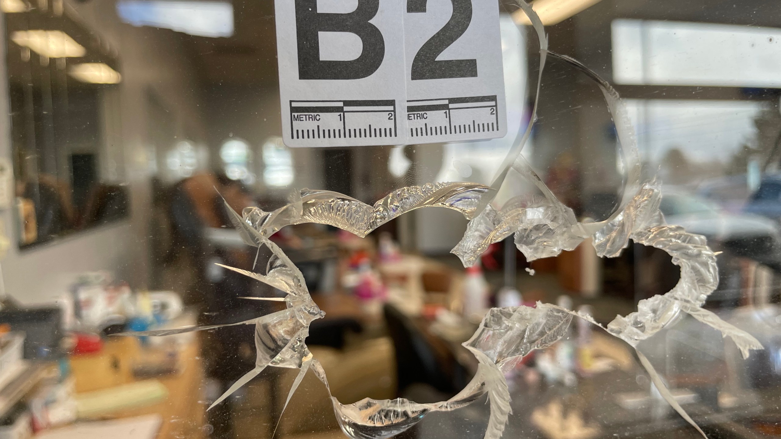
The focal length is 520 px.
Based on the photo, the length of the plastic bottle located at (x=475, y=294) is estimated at 0.20 meters.
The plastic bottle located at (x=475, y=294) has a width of 0.08 meters.
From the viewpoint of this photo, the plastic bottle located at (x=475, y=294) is 1.79 meters away.
